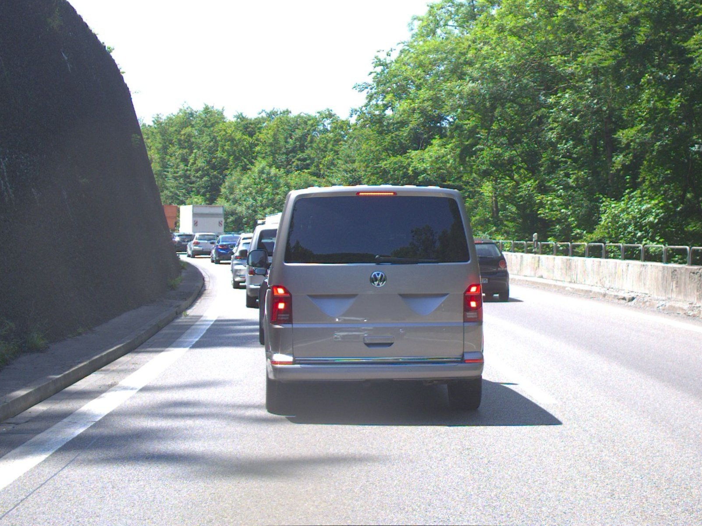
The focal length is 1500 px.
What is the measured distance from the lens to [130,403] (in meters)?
13.7

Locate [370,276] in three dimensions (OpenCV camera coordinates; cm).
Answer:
(16, 11, 1196)

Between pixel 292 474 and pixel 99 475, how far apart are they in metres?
1.21

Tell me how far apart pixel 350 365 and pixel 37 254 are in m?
8.49

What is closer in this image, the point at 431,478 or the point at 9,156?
the point at 431,478

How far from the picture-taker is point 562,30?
6295 cm

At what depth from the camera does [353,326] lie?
1198cm

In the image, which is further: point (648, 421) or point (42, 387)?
point (42, 387)

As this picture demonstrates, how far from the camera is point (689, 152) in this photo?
159 feet

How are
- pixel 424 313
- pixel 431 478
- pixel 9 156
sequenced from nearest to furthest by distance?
pixel 431 478 < pixel 424 313 < pixel 9 156

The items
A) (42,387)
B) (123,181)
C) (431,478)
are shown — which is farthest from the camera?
(123,181)

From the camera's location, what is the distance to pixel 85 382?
51.1 feet

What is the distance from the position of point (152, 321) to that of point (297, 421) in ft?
41.3

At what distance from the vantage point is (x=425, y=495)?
8.83 m

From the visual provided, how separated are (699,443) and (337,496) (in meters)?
3.76

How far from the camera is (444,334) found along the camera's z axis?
39.4 ft

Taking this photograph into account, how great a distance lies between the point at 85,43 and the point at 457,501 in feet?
80.6

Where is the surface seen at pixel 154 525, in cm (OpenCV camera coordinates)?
(-102, 136, 784)

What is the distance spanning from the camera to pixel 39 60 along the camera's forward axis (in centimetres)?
2431

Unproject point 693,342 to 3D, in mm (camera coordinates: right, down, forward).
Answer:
(4843, 1124, 21190)

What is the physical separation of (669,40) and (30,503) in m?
39.7

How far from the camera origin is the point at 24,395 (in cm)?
1321

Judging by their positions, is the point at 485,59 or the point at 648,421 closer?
the point at 648,421
